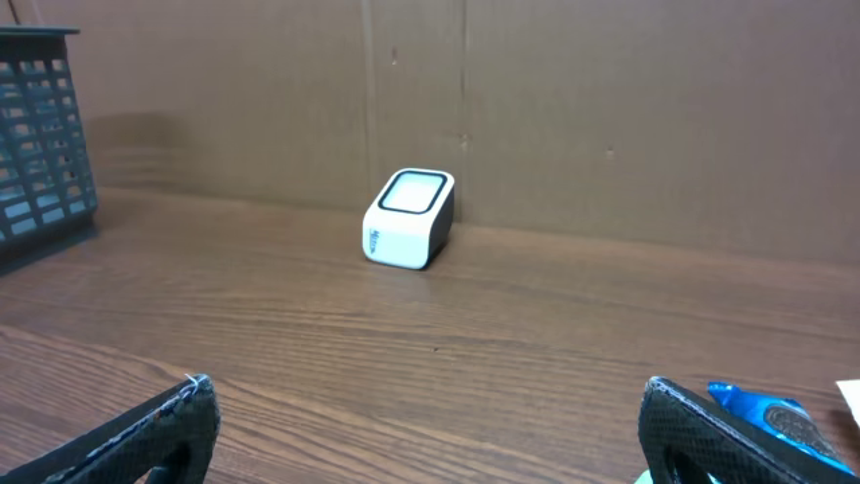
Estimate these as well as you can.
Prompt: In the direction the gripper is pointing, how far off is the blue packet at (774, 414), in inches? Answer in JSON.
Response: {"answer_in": 5}

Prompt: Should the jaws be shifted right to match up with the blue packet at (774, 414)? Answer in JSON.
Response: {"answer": true}

